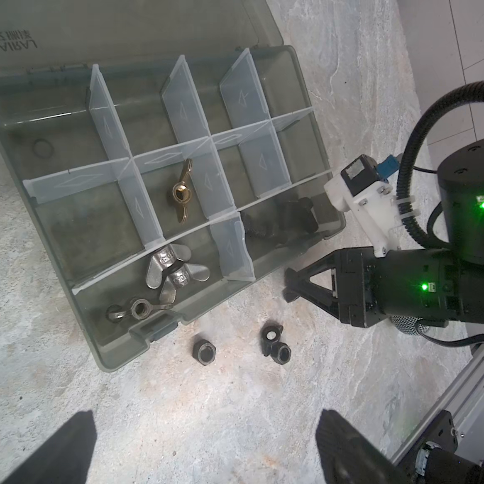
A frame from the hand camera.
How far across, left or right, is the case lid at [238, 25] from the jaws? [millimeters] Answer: 41 mm right
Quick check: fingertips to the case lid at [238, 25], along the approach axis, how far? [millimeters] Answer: 350 mm
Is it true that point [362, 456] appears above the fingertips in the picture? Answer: no
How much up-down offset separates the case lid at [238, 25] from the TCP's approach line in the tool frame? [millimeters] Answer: 176 mm up
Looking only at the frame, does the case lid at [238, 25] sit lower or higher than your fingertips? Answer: higher
